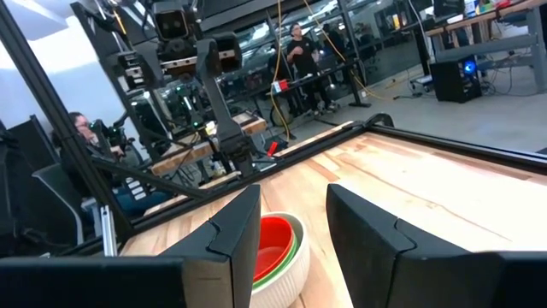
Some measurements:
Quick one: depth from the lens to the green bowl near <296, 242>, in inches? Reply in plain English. Roughly 13.2 inches.
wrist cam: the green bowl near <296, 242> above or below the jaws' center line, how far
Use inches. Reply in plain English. Offset is 6.4 inches down.
